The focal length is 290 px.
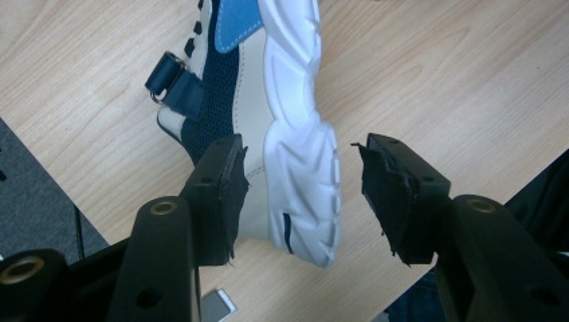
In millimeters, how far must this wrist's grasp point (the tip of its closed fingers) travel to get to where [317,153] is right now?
26

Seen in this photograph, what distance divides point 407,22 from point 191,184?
226mm

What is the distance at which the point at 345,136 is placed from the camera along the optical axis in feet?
0.744

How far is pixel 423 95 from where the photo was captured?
230 millimetres

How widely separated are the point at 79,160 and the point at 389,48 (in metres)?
0.254

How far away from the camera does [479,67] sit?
0.232 m

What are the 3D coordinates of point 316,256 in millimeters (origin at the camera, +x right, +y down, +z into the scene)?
(15, 47, 142)

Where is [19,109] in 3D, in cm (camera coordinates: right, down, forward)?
(-19.9, -3.9, 21.7)

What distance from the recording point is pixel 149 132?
0.723ft

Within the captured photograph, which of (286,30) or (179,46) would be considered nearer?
(286,30)

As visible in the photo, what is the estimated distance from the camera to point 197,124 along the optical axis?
153 millimetres

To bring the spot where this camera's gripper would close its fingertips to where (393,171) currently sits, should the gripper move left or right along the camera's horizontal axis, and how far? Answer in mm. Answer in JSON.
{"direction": "right", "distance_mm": 24}

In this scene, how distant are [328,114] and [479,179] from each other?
13.2 centimetres

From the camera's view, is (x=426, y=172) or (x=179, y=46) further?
(x=179, y=46)

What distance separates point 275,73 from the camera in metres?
0.140

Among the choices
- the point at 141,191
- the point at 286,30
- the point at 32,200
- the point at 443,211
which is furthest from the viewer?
the point at 32,200

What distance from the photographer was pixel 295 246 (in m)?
0.146

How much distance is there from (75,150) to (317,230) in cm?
19.5

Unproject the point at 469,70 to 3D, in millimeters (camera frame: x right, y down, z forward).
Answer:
(147, -73, 231)

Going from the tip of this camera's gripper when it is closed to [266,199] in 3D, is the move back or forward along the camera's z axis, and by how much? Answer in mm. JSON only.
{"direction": "forward", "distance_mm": 34}

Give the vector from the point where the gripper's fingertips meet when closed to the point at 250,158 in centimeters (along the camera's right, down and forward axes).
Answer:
(-2.7, -0.3, 3.1)

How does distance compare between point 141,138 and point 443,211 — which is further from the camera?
point 141,138

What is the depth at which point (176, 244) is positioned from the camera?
62mm

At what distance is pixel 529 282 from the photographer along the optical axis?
0.052 meters

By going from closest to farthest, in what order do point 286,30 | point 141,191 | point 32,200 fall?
point 286,30 → point 141,191 → point 32,200

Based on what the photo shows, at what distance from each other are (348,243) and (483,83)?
16.8cm

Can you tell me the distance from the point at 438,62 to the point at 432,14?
3.9 centimetres
